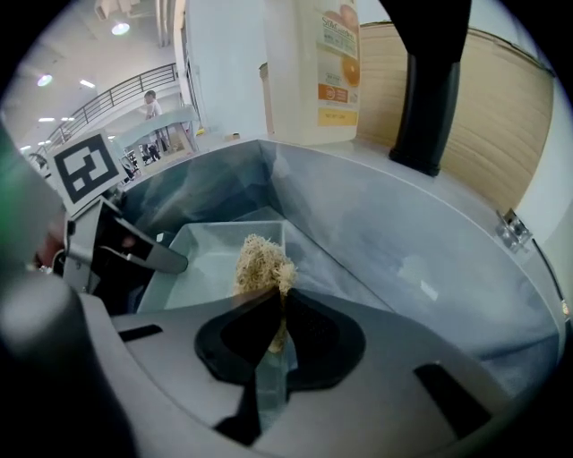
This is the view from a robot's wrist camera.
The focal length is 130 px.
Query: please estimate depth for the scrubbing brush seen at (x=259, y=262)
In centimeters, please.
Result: 11.4 centimeters
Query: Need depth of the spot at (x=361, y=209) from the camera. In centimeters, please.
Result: 10.9 centimeters
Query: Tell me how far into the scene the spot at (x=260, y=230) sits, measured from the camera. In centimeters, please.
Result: 18.8 centimeters
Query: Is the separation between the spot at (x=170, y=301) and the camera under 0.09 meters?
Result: no
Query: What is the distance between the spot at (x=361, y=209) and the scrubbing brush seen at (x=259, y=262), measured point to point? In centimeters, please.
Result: 10.1 centimeters
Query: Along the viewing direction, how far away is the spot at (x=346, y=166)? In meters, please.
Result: 0.101 meters
